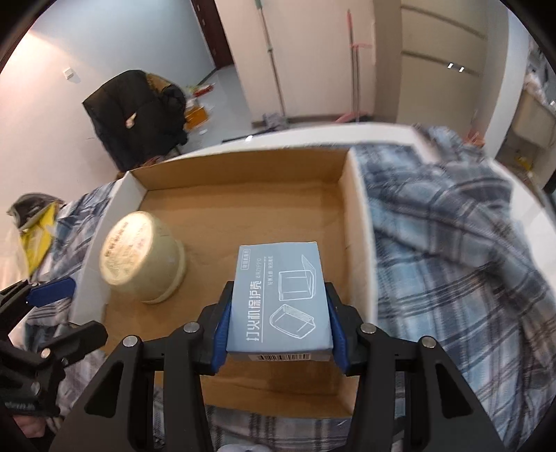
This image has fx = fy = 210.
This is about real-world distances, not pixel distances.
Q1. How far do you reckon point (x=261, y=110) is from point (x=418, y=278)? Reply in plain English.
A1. Measured point to point, point (x=261, y=110) and point (x=418, y=278) are 161.5 centimetres apart.

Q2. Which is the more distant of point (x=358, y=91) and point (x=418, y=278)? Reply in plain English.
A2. In terms of distance to the camera, between point (x=358, y=91) and point (x=418, y=278) the larger belongs to point (x=358, y=91).

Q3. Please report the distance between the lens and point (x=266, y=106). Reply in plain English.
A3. The depth of point (x=266, y=106) is 137.8 centimetres.

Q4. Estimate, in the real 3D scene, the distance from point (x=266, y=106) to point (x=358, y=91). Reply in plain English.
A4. Between point (x=266, y=106) and point (x=358, y=91), the distance is 68.4 centimetres.

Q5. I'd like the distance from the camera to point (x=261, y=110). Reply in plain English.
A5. The distance from the camera to point (x=261, y=110) is 142.1 centimetres.

